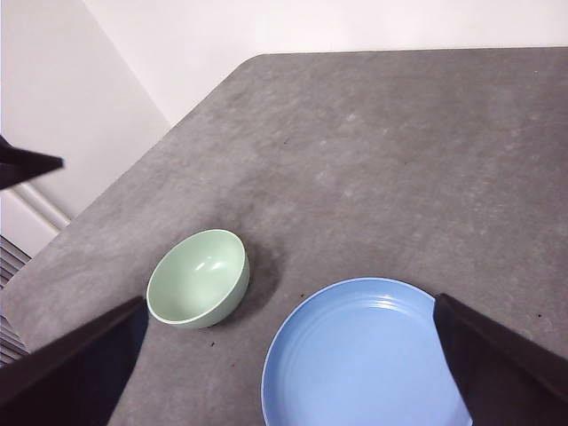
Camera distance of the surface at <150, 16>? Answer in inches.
44.1

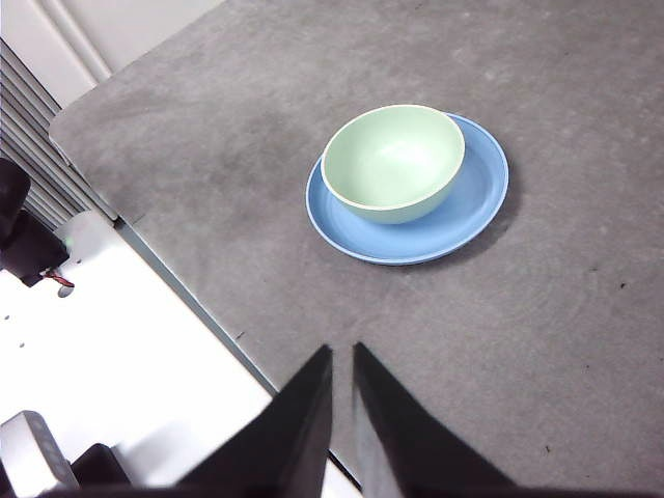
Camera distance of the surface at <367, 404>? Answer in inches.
3.6

